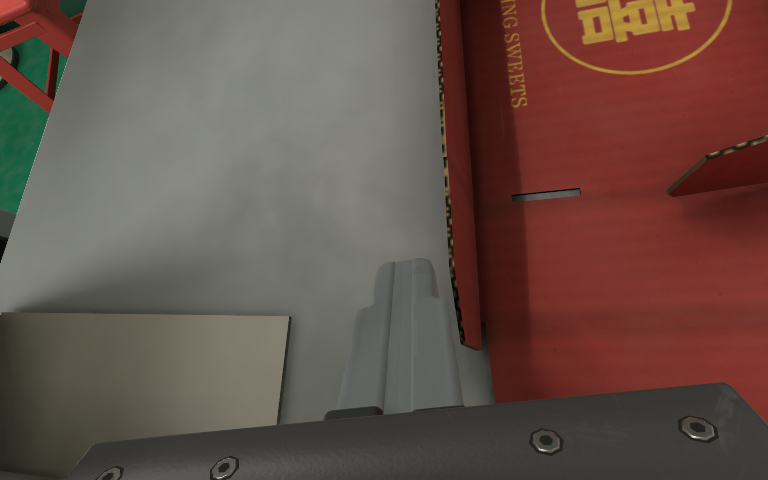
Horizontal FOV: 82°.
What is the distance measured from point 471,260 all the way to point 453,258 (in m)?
0.03

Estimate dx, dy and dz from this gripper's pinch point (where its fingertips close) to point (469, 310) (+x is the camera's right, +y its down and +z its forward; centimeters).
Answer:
(2.4, 1.1, 0.9)

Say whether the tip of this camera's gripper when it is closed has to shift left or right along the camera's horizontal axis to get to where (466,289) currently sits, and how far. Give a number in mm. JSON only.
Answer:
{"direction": "right", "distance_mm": 23}

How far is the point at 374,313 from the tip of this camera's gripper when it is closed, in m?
0.04

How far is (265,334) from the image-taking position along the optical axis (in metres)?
0.22

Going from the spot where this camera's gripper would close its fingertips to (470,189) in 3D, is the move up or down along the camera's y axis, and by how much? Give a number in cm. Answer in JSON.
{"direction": "up", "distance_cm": 4.0}

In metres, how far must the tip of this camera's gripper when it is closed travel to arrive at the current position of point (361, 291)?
0.06

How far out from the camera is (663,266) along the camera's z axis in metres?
0.18

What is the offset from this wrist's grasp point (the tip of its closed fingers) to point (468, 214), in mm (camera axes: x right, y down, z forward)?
(28, -27, 30)

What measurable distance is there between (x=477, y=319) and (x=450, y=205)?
0.05m

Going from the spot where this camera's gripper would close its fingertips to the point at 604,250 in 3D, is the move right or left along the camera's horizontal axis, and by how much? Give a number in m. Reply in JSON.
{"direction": "right", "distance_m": 0.085}

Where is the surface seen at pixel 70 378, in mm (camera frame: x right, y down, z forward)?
(-169, 74, 239)

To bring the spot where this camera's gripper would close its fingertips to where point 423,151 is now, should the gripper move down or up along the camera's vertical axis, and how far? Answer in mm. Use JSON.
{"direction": "up", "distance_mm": 62}

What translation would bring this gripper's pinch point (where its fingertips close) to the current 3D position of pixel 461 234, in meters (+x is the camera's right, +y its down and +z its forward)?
(0.022, -0.018, 0.011)

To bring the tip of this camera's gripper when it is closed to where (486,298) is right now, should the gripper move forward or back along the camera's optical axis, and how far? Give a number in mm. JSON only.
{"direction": "forward", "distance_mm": 33}

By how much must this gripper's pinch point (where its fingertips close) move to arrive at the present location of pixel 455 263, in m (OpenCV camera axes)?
(0.017, -0.008, -0.005)

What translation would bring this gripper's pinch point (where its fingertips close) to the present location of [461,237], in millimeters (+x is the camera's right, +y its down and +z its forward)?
(21, -17, 10)

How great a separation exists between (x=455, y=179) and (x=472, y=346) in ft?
0.21

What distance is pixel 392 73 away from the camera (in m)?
0.25

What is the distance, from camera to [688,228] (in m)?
0.18
